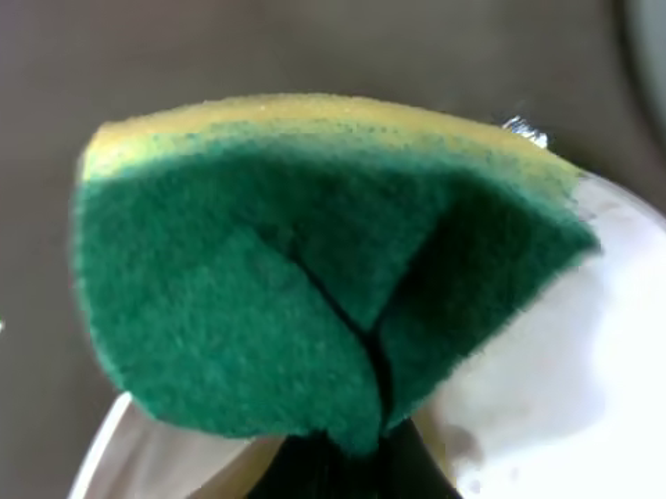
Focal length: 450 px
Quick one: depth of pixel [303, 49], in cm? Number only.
10.4

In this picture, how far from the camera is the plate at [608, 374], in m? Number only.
0.121

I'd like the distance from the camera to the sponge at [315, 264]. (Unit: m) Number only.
0.070

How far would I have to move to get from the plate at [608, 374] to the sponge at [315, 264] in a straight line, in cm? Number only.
10.0

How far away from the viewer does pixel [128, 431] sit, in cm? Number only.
9.7

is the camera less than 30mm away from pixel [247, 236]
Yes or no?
no

